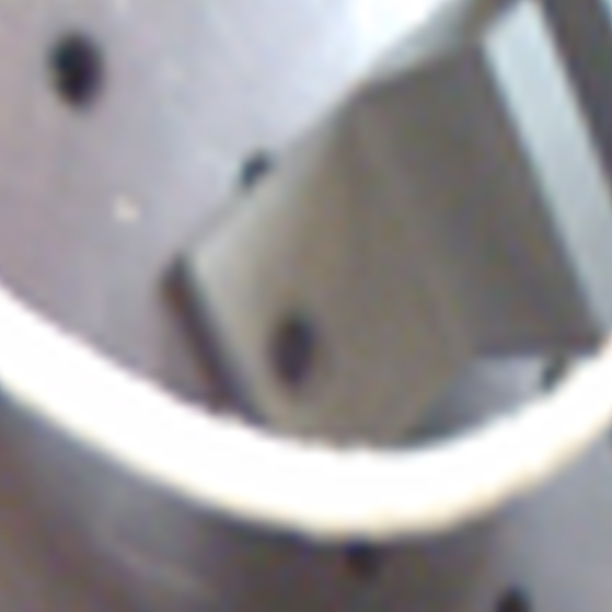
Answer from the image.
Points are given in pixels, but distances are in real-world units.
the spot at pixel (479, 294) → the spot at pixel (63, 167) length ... 4.8 centimetres
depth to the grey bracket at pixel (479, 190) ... 13.2 centimetres
